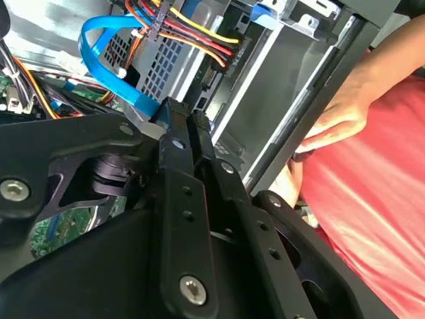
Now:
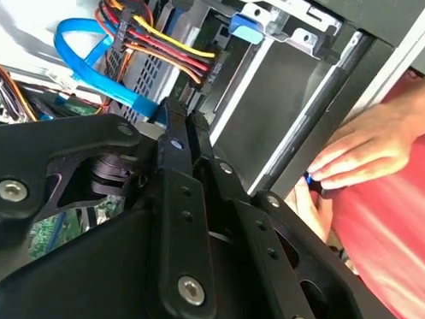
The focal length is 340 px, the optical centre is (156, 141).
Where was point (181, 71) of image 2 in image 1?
[206, 55]
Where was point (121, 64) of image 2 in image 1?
[130, 50]
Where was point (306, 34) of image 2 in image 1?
[310, 19]
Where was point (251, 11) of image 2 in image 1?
[270, 1]
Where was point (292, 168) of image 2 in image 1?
[295, 137]
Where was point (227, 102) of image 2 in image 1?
[242, 81]
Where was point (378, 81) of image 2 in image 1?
hidden
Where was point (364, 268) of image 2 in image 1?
[325, 220]
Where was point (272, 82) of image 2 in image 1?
[268, 60]
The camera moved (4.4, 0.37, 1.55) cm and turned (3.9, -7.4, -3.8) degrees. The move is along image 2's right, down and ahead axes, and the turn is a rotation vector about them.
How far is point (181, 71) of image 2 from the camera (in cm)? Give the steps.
Match in image 1: (206, 55)
Lens distortion: small
With the camera's turn undone = (206, 55) rotated by (-3.9, 7.4, 3.8) degrees = (256, 82)
Shift in x = 256 - 181 = 75 px
Pixels from centre = 256 - 156 = 100 px
Depth = (focal length * move right - pixels from centre * move ahead) / shift = (340 * 4.4 - 100 * 1.55) / 75 = (1496 - 155) / 75 = 1341 / 75 = 17.9 cm
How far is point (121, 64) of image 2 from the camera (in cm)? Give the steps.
Match in image 1: (130, 50)
Lens distortion: small
With the camera's turn undone = (130, 50) rotated by (-3.9, 7.4, 3.8) degrees = (179, 74)
Shift in x = 179 - 121 = 58 px
Pixels from centre = 179 - 156 = 23 px
Depth = (focal length * move right - pixels from centre * move ahead) / shift = (340 * 4.4 - 23 * 1.55) / 58 = (1496 - 35.65) / 58 = 1460.35 / 58 = 25.2 cm
